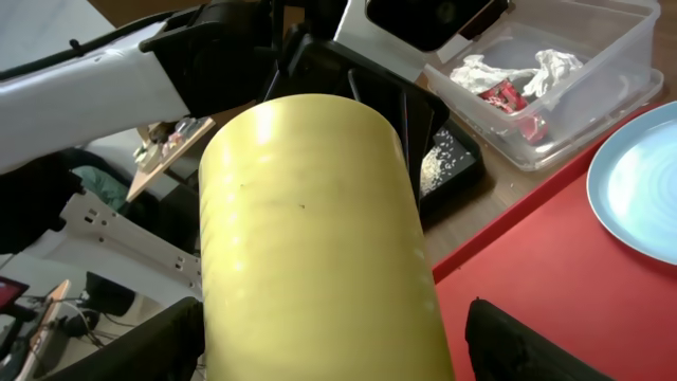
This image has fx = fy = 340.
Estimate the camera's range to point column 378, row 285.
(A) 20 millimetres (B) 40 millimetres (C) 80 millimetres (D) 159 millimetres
C
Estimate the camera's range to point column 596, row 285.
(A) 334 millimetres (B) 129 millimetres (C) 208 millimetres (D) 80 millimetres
A
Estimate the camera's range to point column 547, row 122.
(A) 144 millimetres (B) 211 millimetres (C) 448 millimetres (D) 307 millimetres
C
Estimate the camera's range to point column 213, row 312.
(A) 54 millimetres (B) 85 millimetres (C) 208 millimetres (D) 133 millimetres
B
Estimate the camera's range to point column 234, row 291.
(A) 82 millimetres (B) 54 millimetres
A
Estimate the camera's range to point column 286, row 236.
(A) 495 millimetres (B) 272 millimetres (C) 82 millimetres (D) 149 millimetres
C
